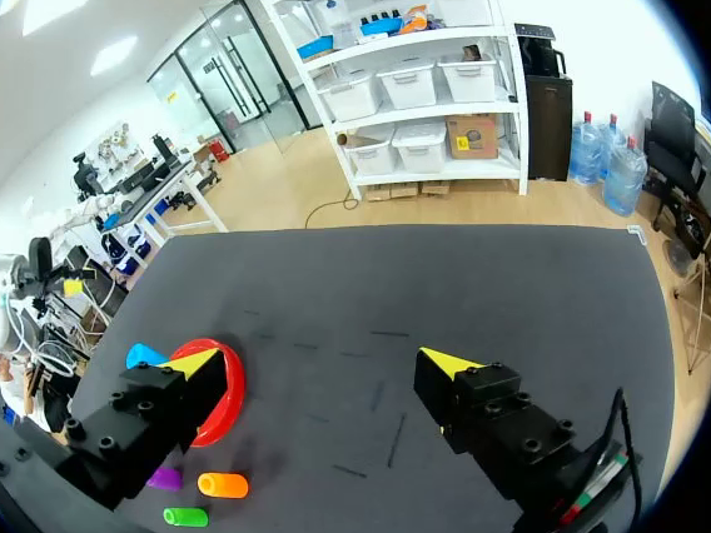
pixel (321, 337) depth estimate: 32.6 centimeters
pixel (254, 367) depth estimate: 32.0 centimeters
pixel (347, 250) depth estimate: 41.5 centimeters
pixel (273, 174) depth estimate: 260.1 centimeters
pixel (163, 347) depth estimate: 39.7 centimeters
